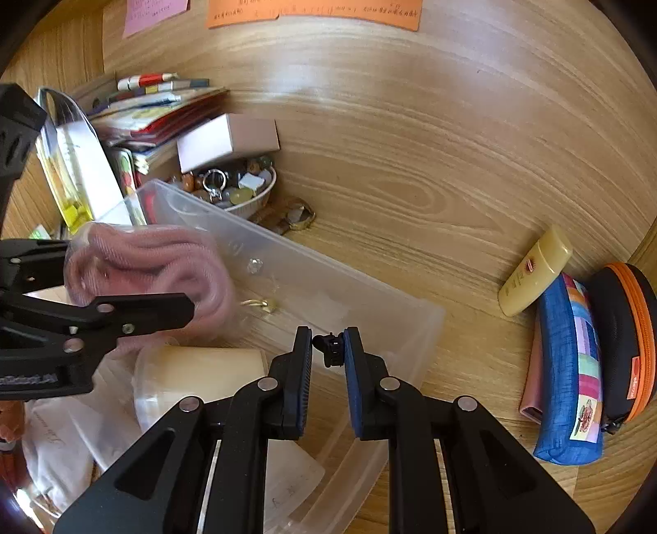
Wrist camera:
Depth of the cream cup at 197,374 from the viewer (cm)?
10.0
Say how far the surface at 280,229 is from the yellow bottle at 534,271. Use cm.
25.3
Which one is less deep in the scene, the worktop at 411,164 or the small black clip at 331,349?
small black clip
